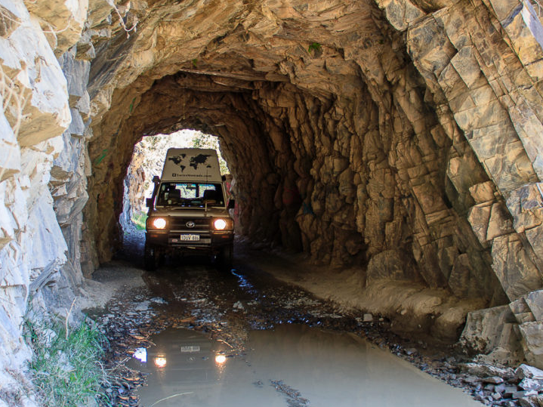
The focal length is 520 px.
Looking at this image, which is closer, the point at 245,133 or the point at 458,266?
the point at 458,266

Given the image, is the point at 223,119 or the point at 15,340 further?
the point at 223,119

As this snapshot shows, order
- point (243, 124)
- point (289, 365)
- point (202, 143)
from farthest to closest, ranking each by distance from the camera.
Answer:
1. point (202, 143)
2. point (243, 124)
3. point (289, 365)

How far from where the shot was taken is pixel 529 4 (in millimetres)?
6851

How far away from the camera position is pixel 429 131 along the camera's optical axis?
8247mm

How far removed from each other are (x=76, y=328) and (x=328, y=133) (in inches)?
299

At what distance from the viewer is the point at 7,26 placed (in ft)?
10.2

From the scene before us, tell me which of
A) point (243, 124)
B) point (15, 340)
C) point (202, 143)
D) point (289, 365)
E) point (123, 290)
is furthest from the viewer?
point (202, 143)

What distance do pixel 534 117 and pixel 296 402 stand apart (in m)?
4.62

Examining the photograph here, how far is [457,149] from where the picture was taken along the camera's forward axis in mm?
7437

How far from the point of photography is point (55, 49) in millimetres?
4448

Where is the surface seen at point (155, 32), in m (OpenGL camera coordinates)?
(-1.82, 2.70, -8.08)

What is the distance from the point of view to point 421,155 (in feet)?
27.9

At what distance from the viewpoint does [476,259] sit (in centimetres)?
747

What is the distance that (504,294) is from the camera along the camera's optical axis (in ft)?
22.2

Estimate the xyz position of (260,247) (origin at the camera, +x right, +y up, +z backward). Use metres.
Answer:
(-0.37, -1.43, -16.83)

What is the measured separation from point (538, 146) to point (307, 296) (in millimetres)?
4962

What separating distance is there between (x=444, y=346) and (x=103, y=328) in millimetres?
4535

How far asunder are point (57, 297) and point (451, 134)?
578 centimetres

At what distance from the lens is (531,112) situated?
21.7 feet

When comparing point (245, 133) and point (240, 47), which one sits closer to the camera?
point (240, 47)

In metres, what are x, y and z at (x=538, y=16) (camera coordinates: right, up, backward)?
(3.90, 2.74, -7.52)

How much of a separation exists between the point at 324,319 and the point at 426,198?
8.42 ft
